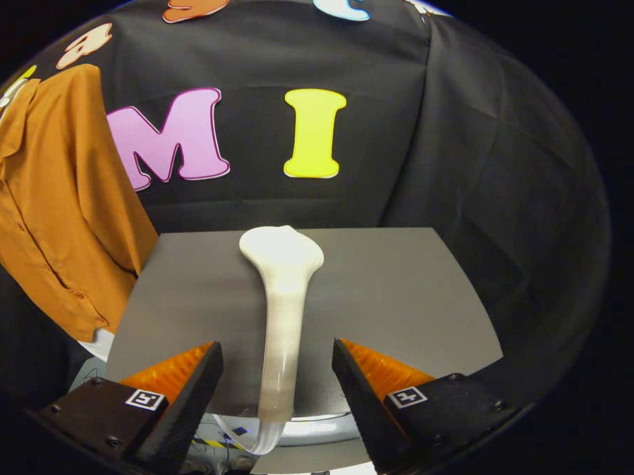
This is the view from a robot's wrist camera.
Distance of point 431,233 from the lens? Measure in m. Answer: roughly 0.453 m
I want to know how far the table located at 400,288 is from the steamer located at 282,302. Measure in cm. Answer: roughly 18.1 cm
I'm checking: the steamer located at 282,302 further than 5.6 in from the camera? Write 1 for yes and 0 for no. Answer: 1
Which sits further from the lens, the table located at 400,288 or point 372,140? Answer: point 372,140
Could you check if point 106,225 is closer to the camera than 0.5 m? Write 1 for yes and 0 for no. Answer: 1
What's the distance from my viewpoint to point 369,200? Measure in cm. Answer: roughly 83.6 cm
